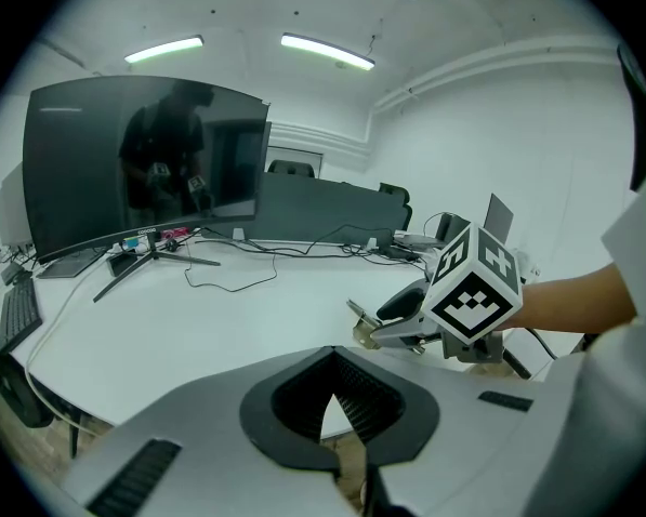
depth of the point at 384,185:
5 ft
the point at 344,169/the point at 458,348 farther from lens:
the point at 344,169
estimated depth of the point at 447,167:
5 ft
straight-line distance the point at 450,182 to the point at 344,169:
8 ft
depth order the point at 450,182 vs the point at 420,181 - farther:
the point at 420,181
